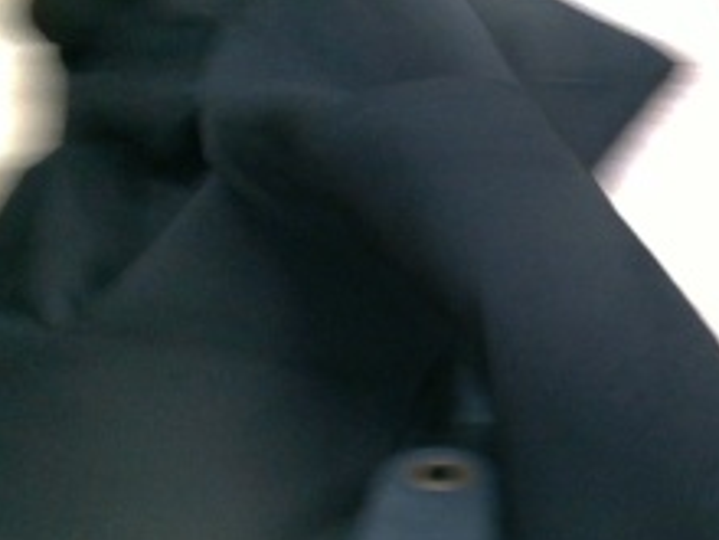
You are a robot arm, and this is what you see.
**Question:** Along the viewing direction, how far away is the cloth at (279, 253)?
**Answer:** 196 mm

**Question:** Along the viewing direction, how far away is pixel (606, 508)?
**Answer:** 66 mm

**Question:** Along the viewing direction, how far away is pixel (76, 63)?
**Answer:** 302 mm

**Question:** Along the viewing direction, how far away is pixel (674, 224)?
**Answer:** 250 mm

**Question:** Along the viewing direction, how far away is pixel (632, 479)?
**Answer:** 67 mm

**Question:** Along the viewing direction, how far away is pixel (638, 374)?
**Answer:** 73 mm

